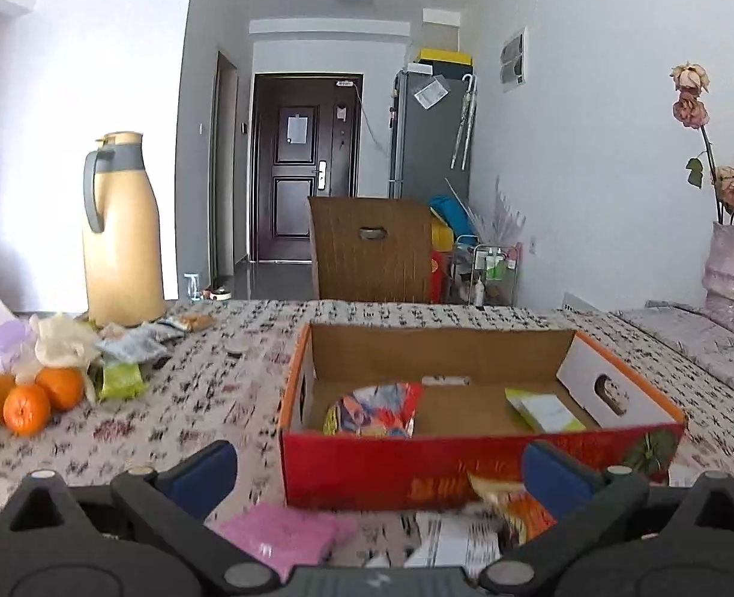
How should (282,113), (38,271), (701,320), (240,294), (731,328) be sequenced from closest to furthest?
(731,328), (701,320), (38,271), (240,294), (282,113)

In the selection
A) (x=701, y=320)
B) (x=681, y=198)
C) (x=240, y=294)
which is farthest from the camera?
(x=240, y=294)

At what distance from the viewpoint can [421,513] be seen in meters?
0.30

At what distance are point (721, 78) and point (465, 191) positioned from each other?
242.0cm

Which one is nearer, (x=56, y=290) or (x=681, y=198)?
(x=681, y=198)

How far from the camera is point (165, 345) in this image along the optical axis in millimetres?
585

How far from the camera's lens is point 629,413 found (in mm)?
373

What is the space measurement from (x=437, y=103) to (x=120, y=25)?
230.1 cm

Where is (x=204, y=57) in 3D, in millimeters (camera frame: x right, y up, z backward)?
(-1205, 1811, -2849)

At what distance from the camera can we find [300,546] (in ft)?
0.74

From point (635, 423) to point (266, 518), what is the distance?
0.34 meters

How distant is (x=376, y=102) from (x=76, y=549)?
5.02 m

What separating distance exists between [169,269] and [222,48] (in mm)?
1973

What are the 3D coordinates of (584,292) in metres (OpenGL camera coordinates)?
(0.834, 0.033, -1.589)

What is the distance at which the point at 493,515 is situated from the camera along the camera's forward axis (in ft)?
0.97

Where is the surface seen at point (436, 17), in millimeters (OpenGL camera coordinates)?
(584, 2488, -3362)

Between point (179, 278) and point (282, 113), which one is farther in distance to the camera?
point (282, 113)

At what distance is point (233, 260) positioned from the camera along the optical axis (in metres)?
4.18

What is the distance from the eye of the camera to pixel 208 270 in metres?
3.50

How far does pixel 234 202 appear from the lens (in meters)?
4.17

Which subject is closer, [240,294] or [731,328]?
[731,328]

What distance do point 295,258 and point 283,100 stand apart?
1.77 meters

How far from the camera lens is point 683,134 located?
38.35 inches
